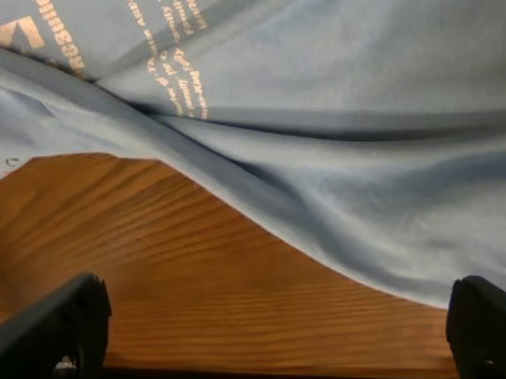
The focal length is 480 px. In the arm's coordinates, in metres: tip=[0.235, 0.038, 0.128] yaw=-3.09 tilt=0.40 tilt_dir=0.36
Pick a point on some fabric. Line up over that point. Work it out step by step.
Fabric: at (421, 47)
Going straight down, the gripper lands at: (399, 49)
Offset right in the image ≈ 0.009 m
Offset up in the image ≈ 0.002 m
Image right, in the arm's axes = (cos(yaw), sin(yaw)) = (cos(-3.09), sin(-3.09)) = (-0.999, -0.052)
Image up, in the arm's axes = (-sin(yaw), cos(yaw)) = (0.052, -0.999)
Move = offset right × image right + offset up × image up = 0.009 × (-0.999, -0.052) + 0.002 × (0.052, -0.999) = (-0.009, -0.002) m
New position = tip + move = (0.235, 0.038) + (-0.009, -0.002) = (0.226, 0.036) m
Distance to move = √((-0.009)² + (-0.002)²) = 0.009 m
Lined up to begin with (within 0.02 m)? 0.009 < 0.02, so yes
